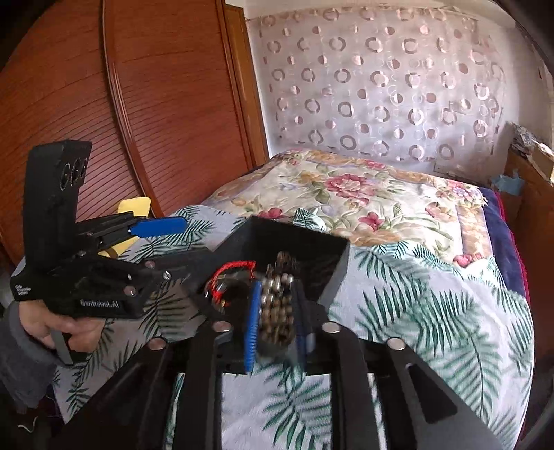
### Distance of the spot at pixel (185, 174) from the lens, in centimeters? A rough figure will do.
It's roughly 96 cm from the lens.

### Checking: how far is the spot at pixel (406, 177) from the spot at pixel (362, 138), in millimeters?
It comes to 888 mm.

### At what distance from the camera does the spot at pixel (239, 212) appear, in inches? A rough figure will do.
Approximately 33 in.

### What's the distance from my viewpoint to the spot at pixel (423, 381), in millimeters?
Estimated at 45 mm.

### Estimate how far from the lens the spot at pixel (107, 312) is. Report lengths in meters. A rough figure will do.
Depth: 0.09 m.

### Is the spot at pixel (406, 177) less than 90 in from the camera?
Yes.

